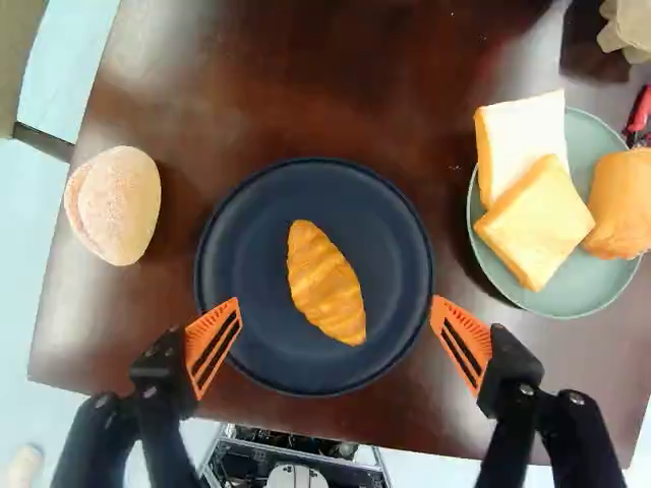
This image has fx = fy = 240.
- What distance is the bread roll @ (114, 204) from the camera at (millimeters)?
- 207 mm.
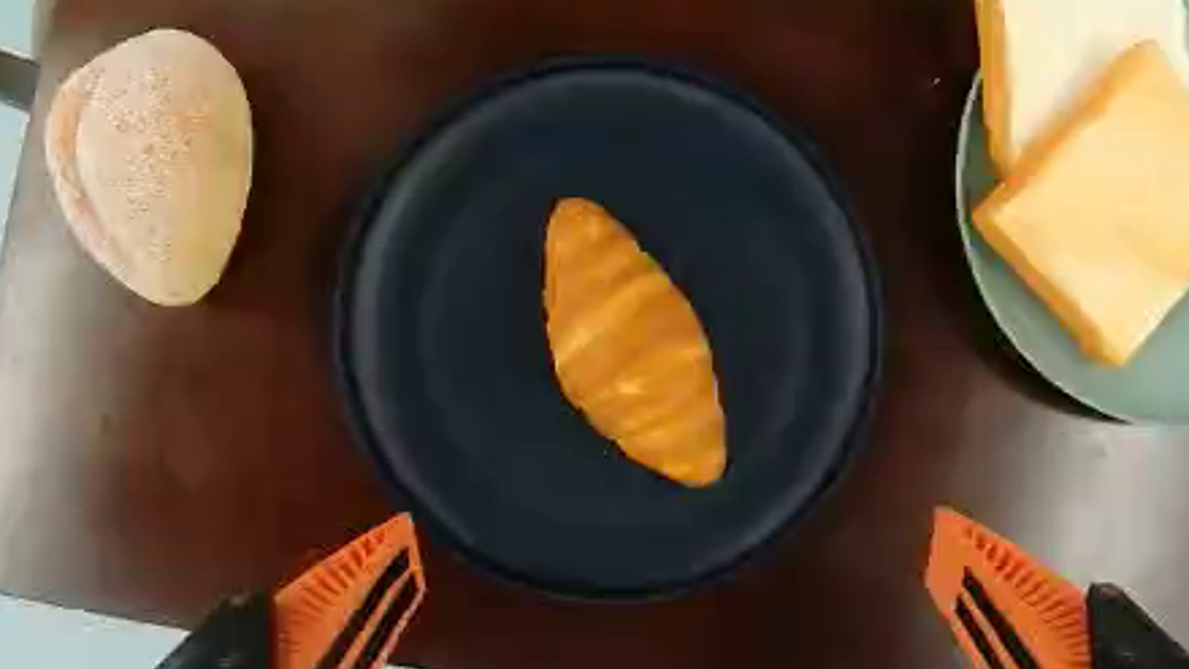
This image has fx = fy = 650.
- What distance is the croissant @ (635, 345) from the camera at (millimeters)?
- 277 mm.
